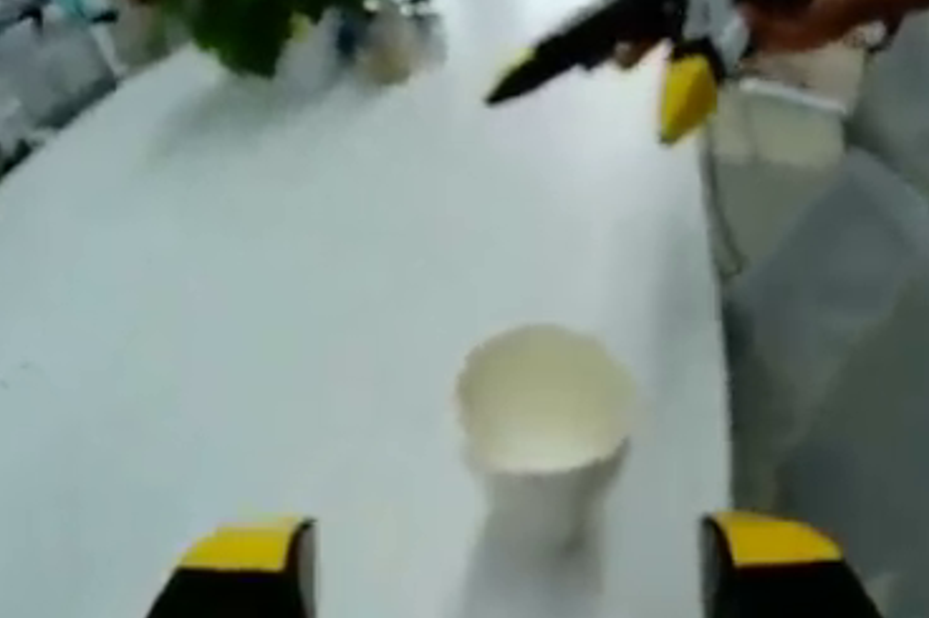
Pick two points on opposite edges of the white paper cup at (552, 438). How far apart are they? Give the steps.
True size: about 6.4 cm
Opposite edges: (460, 408), (619, 460)
Apparent size = sqrt((619 - 460)^2 + (460 - 408)^2) = 167 px
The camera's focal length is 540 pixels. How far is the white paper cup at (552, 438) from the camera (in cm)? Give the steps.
Depth = focal length * true size / apparent size = 540 * 6.4 / 167 = 20.7 cm
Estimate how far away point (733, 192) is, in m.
1.102
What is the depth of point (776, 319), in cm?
33.8
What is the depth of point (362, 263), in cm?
44.5
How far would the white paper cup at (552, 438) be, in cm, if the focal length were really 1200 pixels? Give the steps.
Depth = focal length * true size / apparent size = 1200 * 6.4 / 167 = 46.0 cm
